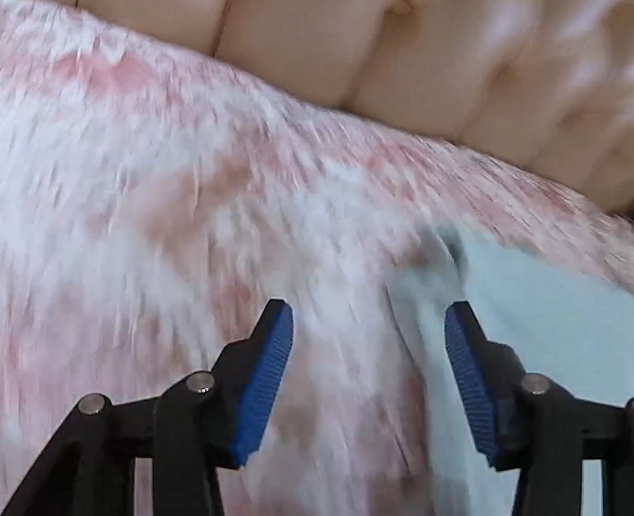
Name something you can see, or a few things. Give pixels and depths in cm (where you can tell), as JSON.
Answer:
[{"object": "fluffy pink-and-white blanket", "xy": [81, 198], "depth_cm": 17.1}, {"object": "light blue garment", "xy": [552, 324]}]

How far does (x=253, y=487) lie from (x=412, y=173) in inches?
9.92

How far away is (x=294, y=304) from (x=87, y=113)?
170mm

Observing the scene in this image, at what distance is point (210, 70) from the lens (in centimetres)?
26.6

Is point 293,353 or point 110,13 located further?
point 110,13

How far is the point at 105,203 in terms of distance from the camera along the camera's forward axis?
0.176 meters

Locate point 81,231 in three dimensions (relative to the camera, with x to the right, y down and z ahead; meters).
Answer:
(-0.115, -0.009, 0.163)

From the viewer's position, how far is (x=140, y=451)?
0.077 m

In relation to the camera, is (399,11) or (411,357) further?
(399,11)

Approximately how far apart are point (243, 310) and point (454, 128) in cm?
30.3

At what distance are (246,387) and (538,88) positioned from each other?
39.7cm

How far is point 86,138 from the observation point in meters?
0.188

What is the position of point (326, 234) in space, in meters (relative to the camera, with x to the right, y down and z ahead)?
(0.006, -0.014, 0.230)

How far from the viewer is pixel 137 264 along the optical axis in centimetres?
17.0

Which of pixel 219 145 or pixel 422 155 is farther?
pixel 422 155

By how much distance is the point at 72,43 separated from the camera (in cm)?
21.7

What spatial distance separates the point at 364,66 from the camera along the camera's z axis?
12.04 inches

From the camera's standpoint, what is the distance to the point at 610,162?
43.9 centimetres
